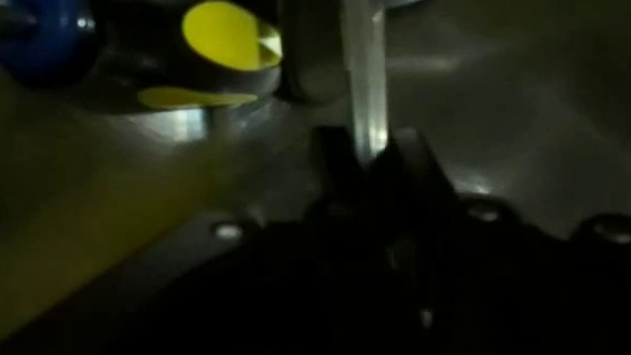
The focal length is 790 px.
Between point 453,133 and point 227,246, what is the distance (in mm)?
109

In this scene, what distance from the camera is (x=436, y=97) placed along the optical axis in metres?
0.214

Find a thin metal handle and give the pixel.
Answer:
[366,74]

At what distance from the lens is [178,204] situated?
19.6 cm

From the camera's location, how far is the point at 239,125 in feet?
0.665

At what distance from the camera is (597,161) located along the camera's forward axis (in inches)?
7.98

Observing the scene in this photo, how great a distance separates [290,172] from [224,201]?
0.018 m

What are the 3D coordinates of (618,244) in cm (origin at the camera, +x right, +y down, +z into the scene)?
(4.4, 0.9, 12.5)

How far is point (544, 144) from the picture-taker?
207 mm

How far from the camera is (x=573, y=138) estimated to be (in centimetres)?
20.5

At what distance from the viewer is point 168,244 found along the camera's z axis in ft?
0.386

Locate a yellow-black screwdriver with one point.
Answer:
[180,42]

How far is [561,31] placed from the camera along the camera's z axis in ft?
0.675

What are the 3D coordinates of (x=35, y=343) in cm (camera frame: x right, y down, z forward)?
(-3.4, 2.0, 9.5)
